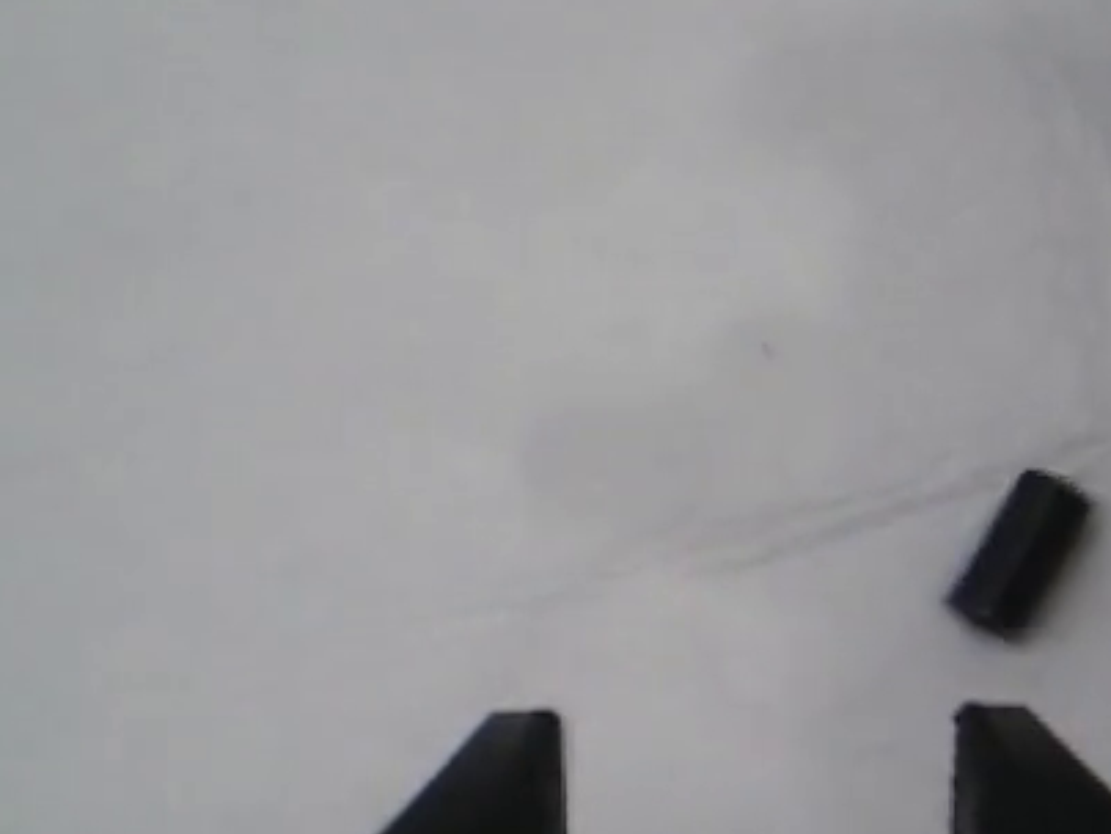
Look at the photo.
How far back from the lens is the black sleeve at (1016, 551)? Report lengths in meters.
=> ~0.288 meters
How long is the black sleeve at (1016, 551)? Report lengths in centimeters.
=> ~3.7 centimeters
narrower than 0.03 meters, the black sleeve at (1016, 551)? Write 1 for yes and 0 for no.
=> 1
